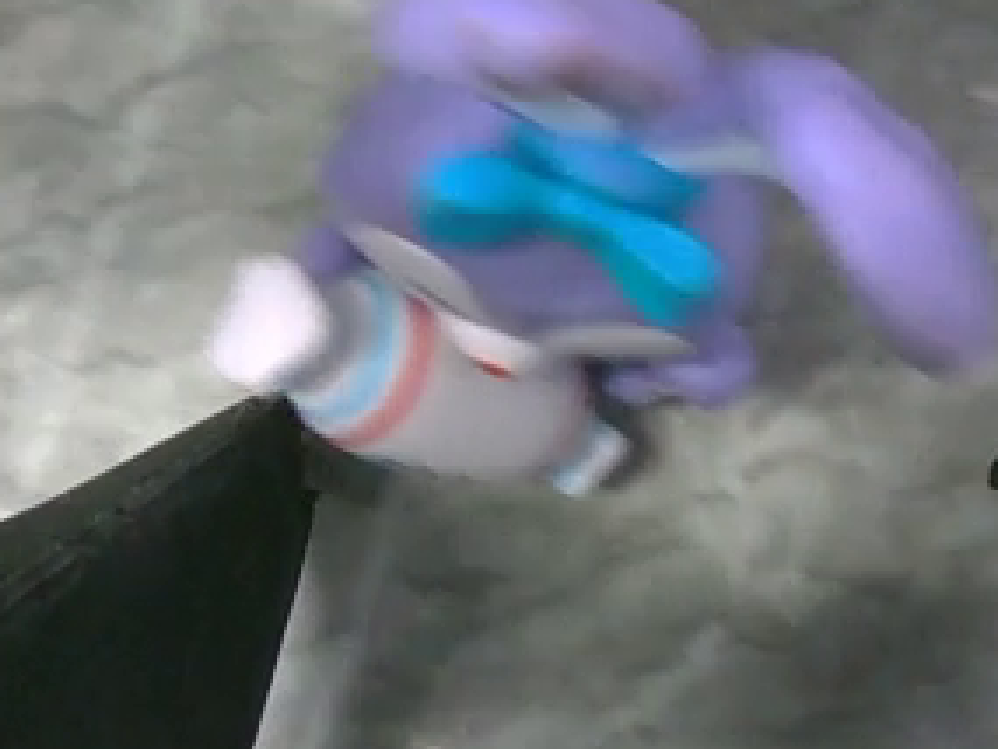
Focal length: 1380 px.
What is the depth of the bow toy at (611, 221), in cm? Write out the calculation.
Real span ≈ 1.9 cm
Opposite edges: (446, 161), (716, 259)
Span in pixels = √((716 − 446)² + (259 − 161)²) = 287 px
Depth = focal length × real span / span in pixels = 1380 × 1.9 / 287 = 9.1 cm
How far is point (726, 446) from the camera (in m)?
0.152
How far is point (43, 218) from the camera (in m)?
0.155
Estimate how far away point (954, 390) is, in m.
0.152
